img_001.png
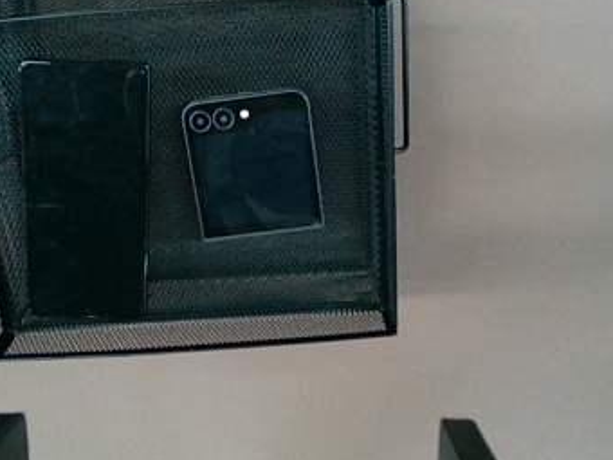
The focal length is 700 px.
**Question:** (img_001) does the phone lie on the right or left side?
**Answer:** left

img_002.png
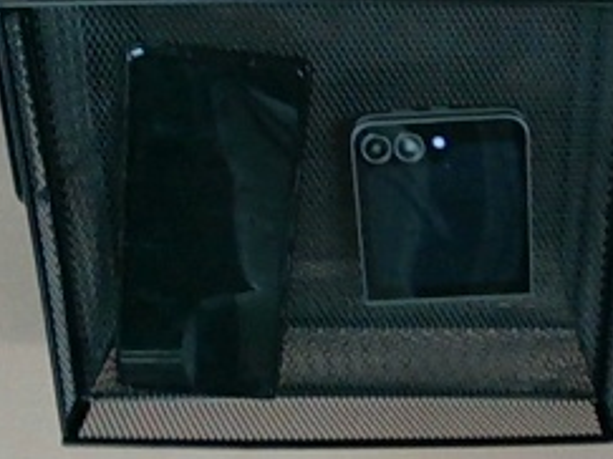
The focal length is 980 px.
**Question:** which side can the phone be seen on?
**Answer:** right

